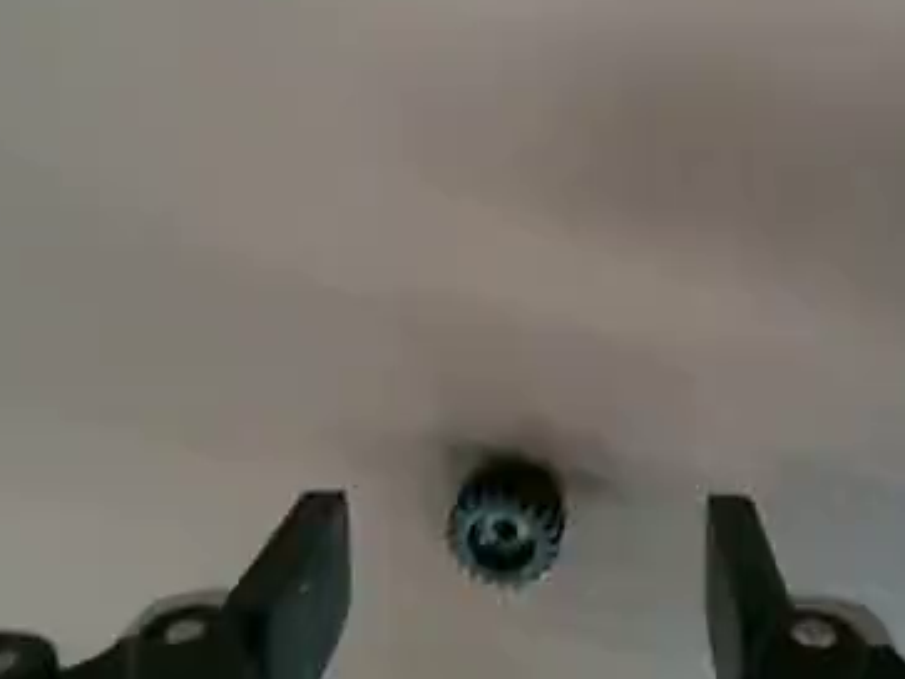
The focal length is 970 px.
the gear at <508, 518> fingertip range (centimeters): 2.7
